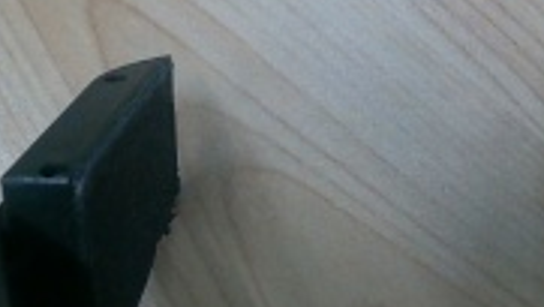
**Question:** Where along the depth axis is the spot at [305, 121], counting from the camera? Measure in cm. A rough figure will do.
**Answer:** 11 centimetres, roughly.

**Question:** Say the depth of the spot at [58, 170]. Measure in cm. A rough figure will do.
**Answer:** Depth: 7 centimetres.

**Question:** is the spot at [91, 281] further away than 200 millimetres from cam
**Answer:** no

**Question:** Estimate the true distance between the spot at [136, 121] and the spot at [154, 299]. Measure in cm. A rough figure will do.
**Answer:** Roughly 3 centimetres.

